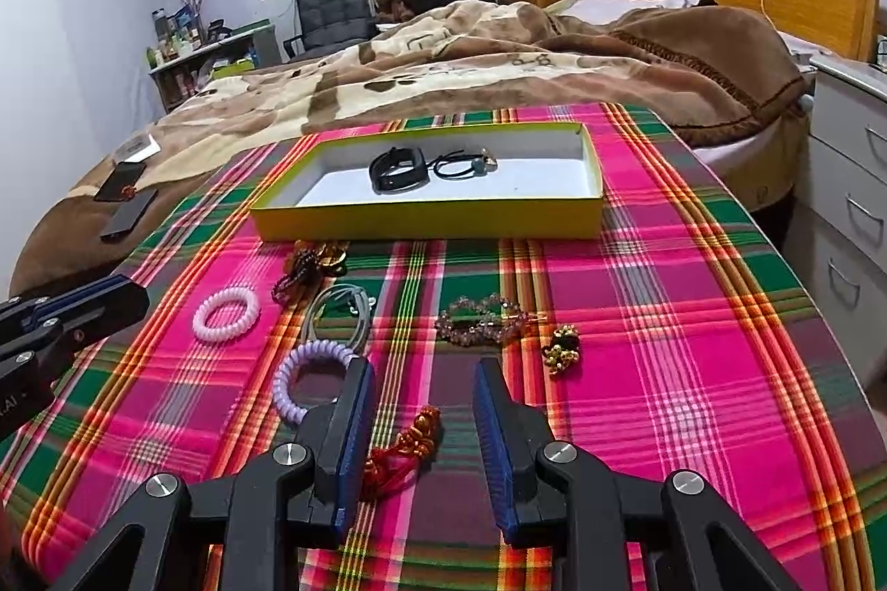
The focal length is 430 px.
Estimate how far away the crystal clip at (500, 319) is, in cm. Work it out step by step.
Physical span ≈ 6.2 cm
Edge pixels: (436, 322), (545, 317)
Span in the image = √((545 - 436)² + (322 - 317)²) = 109 px
Depth = focal length × physical span / span in the image = 430 × 6.2 / 109 = 24.5 cm
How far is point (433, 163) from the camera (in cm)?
41.4
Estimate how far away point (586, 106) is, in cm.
50.0
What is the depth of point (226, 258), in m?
0.35
